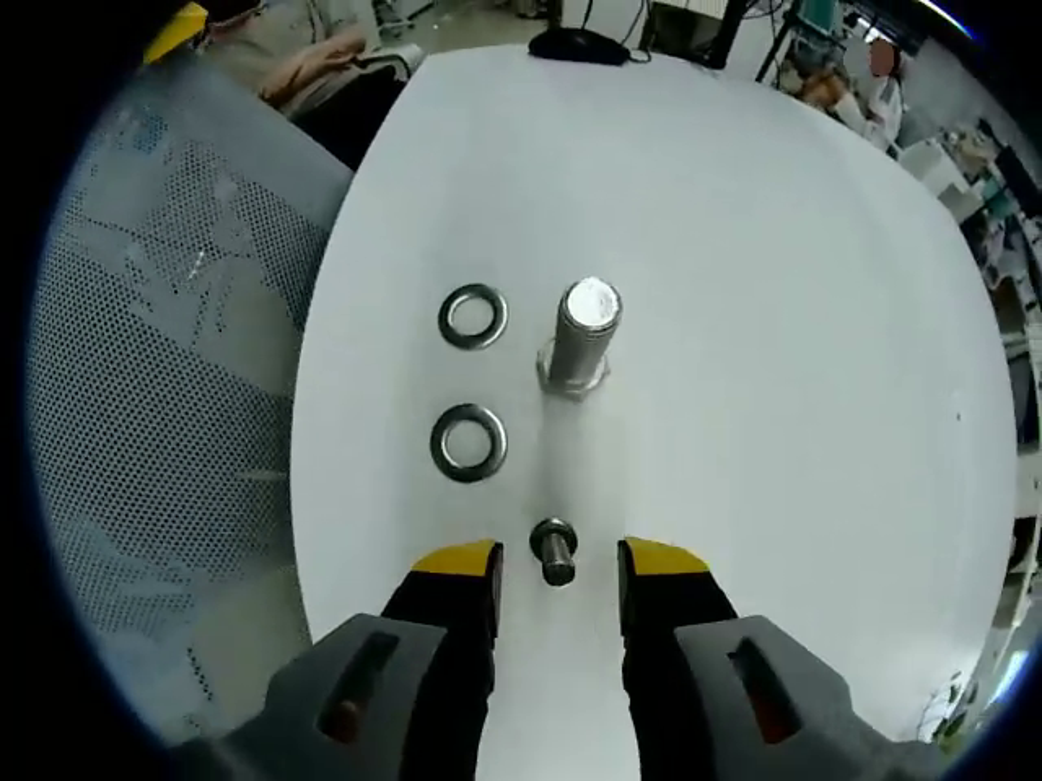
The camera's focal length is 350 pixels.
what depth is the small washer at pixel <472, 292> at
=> The estimated depth of the small washer at pixel <472, 292> from the camera is 0.176m.
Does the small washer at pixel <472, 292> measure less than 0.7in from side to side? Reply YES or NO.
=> NO
